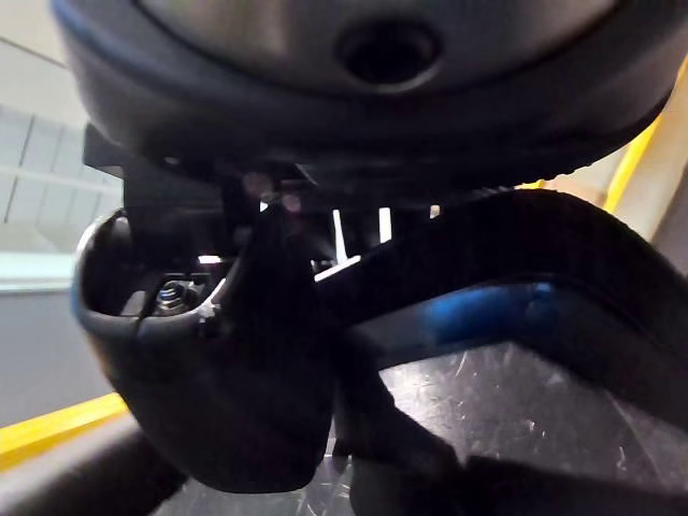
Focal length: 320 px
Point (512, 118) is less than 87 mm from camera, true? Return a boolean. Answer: true
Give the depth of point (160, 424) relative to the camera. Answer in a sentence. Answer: The z-distance from the camera to point (160, 424) is 46 mm.
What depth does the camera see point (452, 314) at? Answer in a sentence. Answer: Relative to the camera, point (452, 314) sits at a depth of 64 mm.
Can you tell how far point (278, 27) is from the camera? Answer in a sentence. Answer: Point (278, 27) is at a depth of 45 mm.
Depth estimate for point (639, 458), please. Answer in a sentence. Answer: The range from the camera to point (639, 458) is 46 mm.
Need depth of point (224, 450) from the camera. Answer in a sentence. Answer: The z-distance from the camera to point (224, 450) is 57 mm.
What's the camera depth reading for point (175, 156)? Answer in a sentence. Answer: The z-distance from the camera to point (175, 156) is 49 mm.
